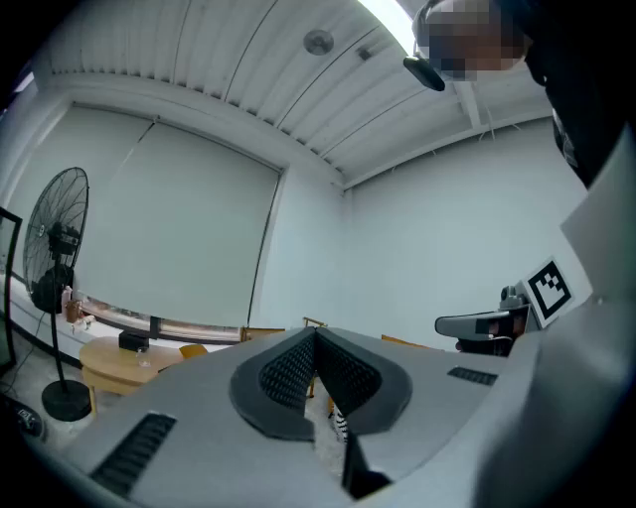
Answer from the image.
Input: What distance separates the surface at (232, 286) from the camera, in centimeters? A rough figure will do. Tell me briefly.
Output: The depth of the surface at (232, 286) is 133 cm.
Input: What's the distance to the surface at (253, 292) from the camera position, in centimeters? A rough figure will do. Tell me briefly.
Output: From the lens, the surface at (253, 292) is about 145 cm away.
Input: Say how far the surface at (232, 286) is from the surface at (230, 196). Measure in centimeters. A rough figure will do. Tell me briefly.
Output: The real-world distance between the surface at (232, 286) and the surface at (230, 196) is approximately 92 cm.
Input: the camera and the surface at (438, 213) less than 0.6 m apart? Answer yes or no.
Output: No.
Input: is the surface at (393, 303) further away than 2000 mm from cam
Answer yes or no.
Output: No.
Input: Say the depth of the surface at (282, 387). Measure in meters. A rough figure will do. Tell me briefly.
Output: The range from the camera to the surface at (282, 387) is 0.06 m.
